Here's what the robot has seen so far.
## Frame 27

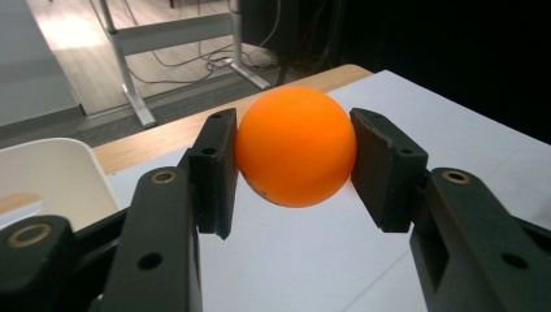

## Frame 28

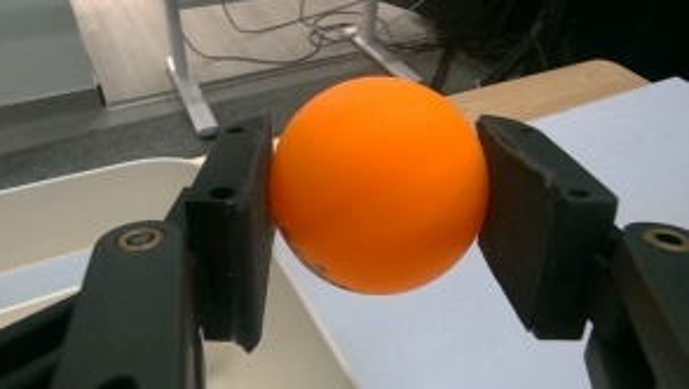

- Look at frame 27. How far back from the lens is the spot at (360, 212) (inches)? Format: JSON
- {"answer_in": 13.5}
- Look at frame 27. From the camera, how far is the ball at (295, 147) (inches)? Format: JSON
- {"answer_in": 3.8}
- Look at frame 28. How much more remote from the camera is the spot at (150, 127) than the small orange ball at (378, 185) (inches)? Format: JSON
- {"answer_in": 60.2}
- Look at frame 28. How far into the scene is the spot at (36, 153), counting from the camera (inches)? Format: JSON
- {"answer_in": 58.7}
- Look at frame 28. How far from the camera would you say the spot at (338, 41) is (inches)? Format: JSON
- {"answer_in": 87.2}
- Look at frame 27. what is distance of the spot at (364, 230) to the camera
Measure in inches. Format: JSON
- {"answer_in": 12.8}
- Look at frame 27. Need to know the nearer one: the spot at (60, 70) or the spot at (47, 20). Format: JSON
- {"answer": "spot at (60, 70)"}
